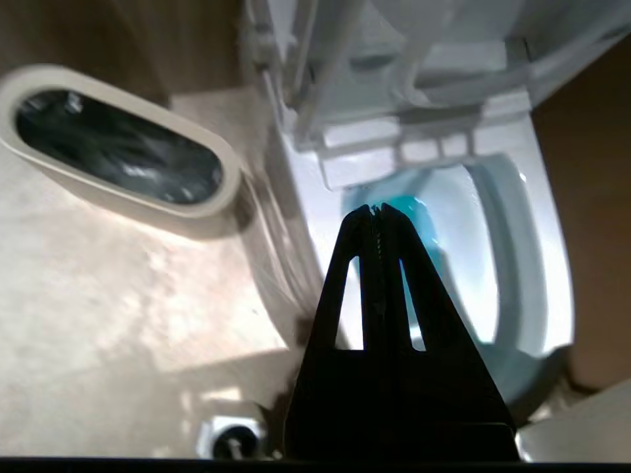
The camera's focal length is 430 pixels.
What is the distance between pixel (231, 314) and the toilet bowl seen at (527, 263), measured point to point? 0.57 m.
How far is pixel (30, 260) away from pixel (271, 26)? 0.66 m.
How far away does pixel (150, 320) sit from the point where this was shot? 0.86 m.
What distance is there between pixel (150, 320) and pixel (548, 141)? 0.91 m.
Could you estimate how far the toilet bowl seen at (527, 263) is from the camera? 0.64 m.
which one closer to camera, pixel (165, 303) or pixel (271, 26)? Pixel (271, 26).
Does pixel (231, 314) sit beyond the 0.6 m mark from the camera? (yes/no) Yes.
